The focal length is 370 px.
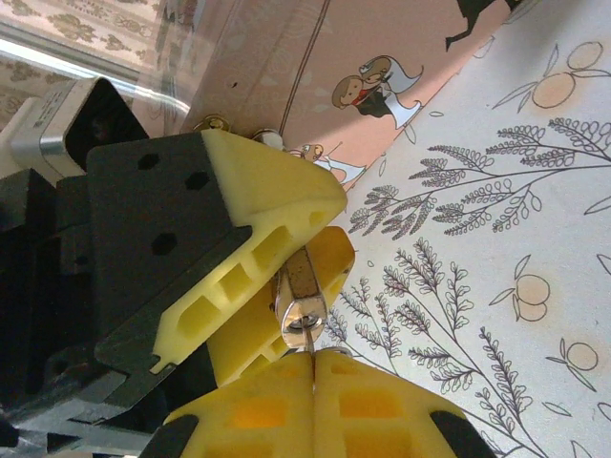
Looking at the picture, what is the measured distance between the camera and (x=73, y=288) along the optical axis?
86 millimetres

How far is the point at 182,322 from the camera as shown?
84 mm

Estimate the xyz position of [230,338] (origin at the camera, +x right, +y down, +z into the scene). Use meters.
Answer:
(-0.025, 0.035, 0.117)

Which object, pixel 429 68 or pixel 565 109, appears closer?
pixel 565 109

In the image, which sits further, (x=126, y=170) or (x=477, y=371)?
(x=477, y=371)

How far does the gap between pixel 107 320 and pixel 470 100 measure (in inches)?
5.27

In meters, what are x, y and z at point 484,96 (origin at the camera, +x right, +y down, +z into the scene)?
(0.062, -0.047, 0.131)

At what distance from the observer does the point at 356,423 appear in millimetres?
61

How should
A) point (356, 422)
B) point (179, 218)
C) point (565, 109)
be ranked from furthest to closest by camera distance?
point (565, 109), point (179, 218), point (356, 422)

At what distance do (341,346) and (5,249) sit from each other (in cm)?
13.2

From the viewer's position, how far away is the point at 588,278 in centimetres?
9.7

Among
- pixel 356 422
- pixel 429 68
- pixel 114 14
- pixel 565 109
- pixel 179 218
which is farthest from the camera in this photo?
pixel 114 14

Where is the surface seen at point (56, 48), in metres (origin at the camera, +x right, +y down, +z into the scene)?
(-0.455, -0.327, 0.666)

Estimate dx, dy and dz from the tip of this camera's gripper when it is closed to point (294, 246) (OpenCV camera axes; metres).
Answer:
(-0.005, -0.031, 0.004)

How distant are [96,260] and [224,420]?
0.142ft

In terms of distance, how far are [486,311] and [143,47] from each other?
74.9 cm

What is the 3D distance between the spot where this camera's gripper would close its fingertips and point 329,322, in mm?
91

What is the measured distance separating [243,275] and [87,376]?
0.037 m

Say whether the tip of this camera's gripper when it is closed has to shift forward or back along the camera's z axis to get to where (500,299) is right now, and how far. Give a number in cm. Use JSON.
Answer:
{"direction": "forward", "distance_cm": 2.2}

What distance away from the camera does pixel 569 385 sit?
0.317ft

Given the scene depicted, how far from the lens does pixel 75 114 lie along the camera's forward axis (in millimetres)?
128

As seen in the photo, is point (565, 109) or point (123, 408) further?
point (565, 109)

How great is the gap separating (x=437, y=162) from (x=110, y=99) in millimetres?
131

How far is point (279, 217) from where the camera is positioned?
0.086 m

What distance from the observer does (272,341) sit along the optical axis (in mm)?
118

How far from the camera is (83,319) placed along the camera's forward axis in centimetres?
8.2

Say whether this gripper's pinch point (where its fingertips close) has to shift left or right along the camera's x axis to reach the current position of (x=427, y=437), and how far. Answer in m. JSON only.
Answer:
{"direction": "right", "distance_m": 0.017}
